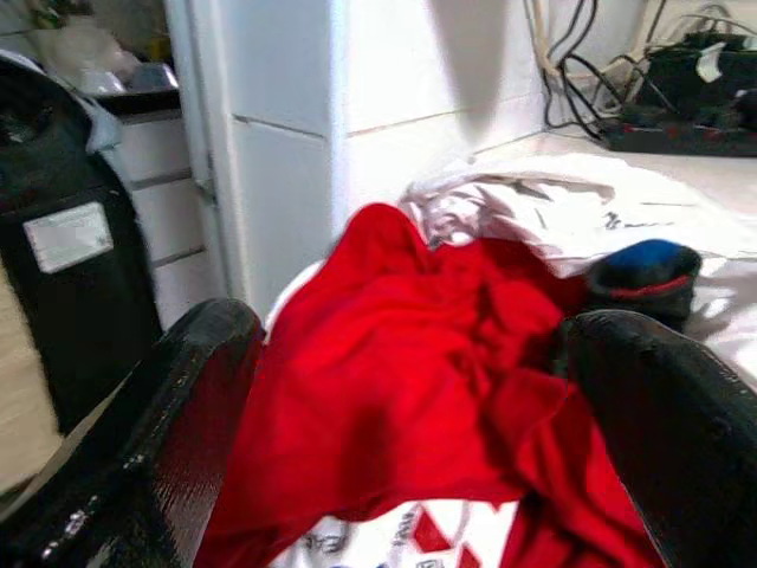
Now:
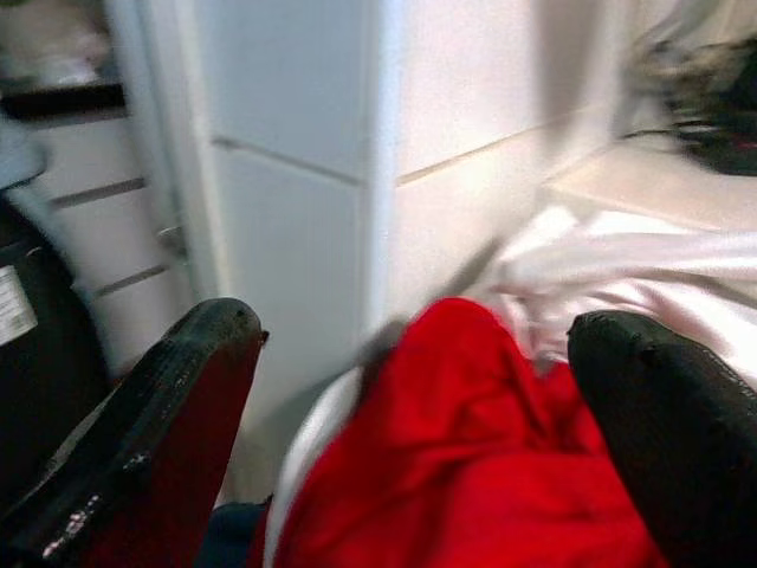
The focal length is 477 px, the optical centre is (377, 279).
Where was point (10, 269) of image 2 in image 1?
[99, 204]
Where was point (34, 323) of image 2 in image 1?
[112, 243]
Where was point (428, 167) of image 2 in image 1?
[369, 130]
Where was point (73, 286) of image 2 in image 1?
[136, 222]
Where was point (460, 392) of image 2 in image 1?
[379, 255]
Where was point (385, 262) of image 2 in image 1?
[342, 190]
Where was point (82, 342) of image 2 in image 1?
[140, 263]
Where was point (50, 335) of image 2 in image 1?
[121, 253]
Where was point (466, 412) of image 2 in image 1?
[381, 264]
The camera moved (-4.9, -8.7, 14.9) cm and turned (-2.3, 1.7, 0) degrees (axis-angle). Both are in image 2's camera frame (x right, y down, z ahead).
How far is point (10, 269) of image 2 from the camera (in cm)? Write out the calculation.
Match in image 1: (99, 204)
Lens distortion: small
Without the rotation = (99, 204) rotated by (2.3, -1.7, 0) degrees = (78, 183)
Parallax in y = 183 - 269 = -86 px
Pixels from centre = 183 - 279 = -96 px
Depth = (focal length · move down - pixels from centre · move ahead) / parallax = (477 · (-8.7) - (-96) · 14.9) / (-86) = (-4149.9 - (-1430.4)) / (-86) = -2719.5 / (-86) = 31.6 cm
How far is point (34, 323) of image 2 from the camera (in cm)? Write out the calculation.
Match in image 1: (112, 243)
Lens distortion: small
Without the rotation = (112, 243) rotated by (2.3, -1.7, 0) degrees = (92, 223)
Parallax in y = 223 - 323 = -100 px
Pixels from centre = 223 - 279 = -56 px
Depth = (focal length · move down - pixels from centre · move ahead) / parallax = (477 · (-8.7) - (-56) · 14.9) / (-100) = (-4149.9 - (-834.4)) / (-100) = -3315.5 / (-100) = 33.2 cm
